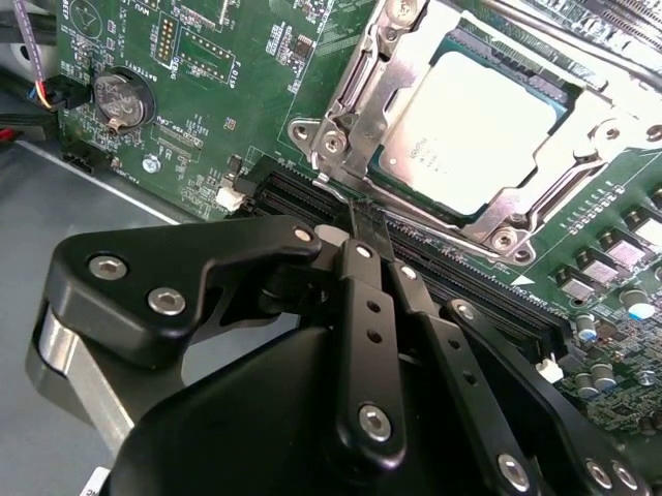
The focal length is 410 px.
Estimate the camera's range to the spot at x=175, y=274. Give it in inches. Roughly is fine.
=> 3 in
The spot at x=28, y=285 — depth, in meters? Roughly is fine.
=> 0.14 m
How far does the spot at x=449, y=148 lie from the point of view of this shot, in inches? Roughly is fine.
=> 5 in
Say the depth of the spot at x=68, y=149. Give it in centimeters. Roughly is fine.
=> 17 cm
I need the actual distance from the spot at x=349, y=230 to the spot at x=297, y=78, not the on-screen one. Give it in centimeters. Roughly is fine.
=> 5 cm
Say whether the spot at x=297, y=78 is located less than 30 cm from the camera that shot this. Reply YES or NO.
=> YES
